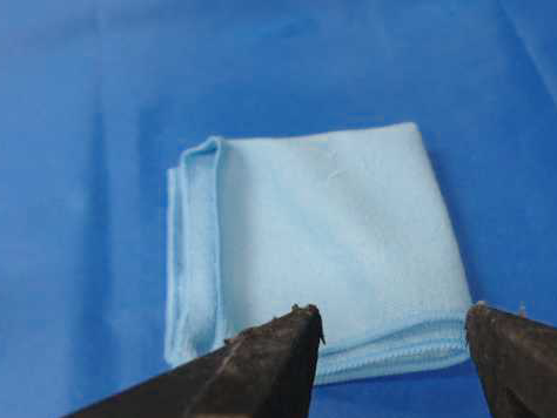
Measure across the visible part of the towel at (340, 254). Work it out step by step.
True size ≈ 14.8 cm
Edge pixels: (168, 266), (458, 247)
Size in pixels = sqrt((458 - 168)^2 + (266 - 247)^2) = 291 px
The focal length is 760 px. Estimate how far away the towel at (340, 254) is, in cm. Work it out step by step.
Depth = focal length * true size / size in pixels = 760 * 14.8 / 291 = 38.7 cm
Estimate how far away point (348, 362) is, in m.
0.347
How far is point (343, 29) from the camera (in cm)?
53.6
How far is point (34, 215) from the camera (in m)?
0.431
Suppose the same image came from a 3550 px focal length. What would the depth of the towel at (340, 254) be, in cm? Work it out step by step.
Depth = focal length * true size / size in pixels = 3550 * 14.8 / 291 = 180.5 cm
